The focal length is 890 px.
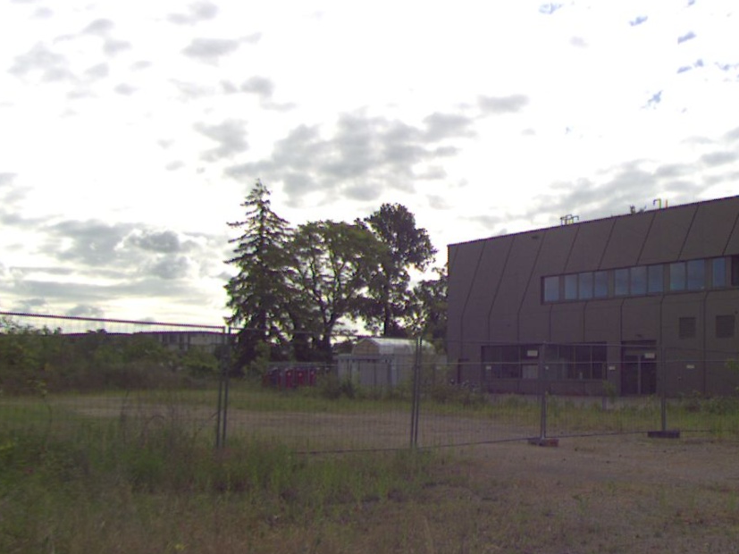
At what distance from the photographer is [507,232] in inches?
2228

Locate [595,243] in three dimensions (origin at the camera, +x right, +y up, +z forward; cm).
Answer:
(1311, 186, 5054)

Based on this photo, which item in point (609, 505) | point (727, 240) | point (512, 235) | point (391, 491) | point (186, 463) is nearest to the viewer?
point (609, 505)

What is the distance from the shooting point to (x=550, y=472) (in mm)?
12668

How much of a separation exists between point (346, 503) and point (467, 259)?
5087 cm

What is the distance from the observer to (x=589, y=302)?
166 feet

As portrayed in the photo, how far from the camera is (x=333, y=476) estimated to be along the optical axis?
10.3 metres

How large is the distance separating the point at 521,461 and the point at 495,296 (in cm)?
4388

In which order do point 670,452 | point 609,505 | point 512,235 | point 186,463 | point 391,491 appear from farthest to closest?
point 512,235 > point 670,452 > point 186,463 > point 391,491 > point 609,505

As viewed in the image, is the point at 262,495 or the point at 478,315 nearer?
the point at 262,495

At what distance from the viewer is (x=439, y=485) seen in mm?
11086

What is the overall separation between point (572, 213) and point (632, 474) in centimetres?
4743

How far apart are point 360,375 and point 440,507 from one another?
4396 cm

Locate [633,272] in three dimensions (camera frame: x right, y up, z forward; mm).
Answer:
(15510, 305, 50960)

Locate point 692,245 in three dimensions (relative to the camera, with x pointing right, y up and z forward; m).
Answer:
(16.89, 1.61, 45.22)

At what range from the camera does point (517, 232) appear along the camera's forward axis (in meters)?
55.8

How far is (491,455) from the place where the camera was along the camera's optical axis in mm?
14706

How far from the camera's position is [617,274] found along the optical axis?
50004 millimetres

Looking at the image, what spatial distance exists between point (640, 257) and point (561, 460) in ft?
119

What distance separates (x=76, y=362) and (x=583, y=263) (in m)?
42.9

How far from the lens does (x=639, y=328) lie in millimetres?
47574

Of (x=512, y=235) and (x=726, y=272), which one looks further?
(x=512, y=235)

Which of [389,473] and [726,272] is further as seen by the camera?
[726,272]
